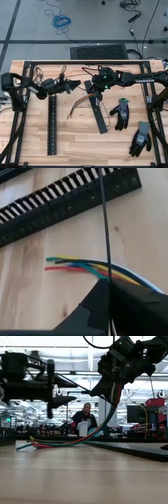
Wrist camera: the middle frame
Prompt: What's the distance from my viewpoint to point (76,221)?
Response: 35.8 centimetres

Prompt: Point (0,256) nearer to the lens than point (104,250)?
Response: no

Prompt: Which one's nearer, point (149,266) or point (43,297)?
Response: point (149,266)

Prompt: Estimate how far from the lens point (116,250) is.
Response: 29.4 centimetres

Prompt: What is the depth value of point (55,199)?
Response: 34.8 centimetres

Prompt: What is the Euclidean distance between point (43,297) and point (0,256)?
Response: 14.8 centimetres

Prompt: If you measured straight from point (149,266) to point (76,221) with a ruler, what would you get?
Response: 15.3 centimetres

